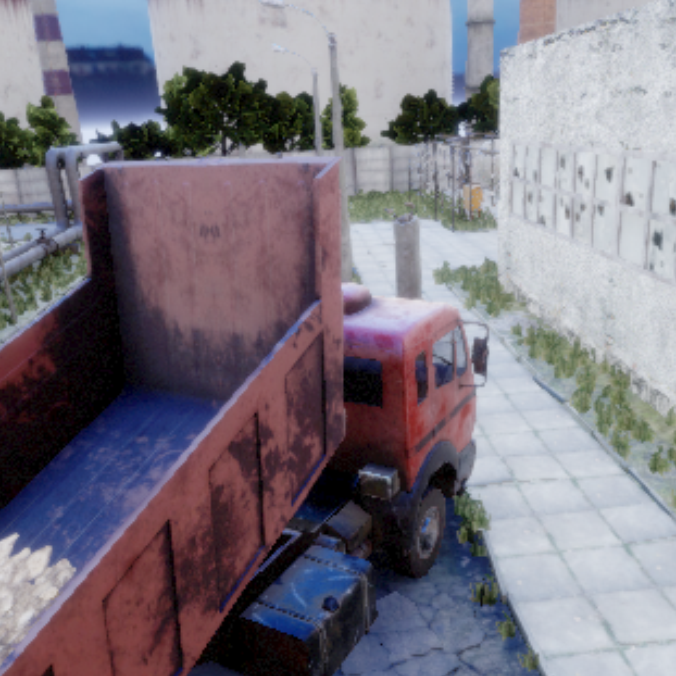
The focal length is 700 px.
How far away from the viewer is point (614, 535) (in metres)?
10.4

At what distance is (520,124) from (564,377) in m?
9.28

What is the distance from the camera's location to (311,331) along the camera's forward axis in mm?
6192

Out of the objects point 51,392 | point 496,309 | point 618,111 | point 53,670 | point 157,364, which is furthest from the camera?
point 496,309

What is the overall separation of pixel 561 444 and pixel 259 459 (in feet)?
30.0

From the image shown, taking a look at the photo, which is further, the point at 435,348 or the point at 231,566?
the point at 435,348

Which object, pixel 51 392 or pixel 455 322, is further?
pixel 455 322

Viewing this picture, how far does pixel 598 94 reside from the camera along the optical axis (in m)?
16.2

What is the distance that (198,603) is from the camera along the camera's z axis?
5.23m

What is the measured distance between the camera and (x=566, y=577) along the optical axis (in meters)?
9.53

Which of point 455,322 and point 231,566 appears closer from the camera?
point 231,566

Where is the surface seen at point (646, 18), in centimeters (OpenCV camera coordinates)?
(615, -633, 1388)

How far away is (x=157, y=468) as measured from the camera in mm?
7063

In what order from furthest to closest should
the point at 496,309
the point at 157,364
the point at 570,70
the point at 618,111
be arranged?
1. the point at 496,309
2. the point at 570,70
3. the point at 618,111
4. the point at 157,364

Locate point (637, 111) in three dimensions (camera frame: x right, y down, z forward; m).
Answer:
(6.26, -4.68, 14.47)

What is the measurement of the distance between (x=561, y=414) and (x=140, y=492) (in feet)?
33.8

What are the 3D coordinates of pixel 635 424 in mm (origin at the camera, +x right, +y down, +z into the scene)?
(5848, 1722, 13437)

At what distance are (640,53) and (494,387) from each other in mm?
7690

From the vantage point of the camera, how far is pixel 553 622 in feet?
28.5

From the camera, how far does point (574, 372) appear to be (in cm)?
1687

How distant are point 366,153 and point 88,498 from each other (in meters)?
51.6

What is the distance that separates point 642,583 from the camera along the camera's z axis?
9292 millimetres

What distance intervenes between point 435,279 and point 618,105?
1165cm
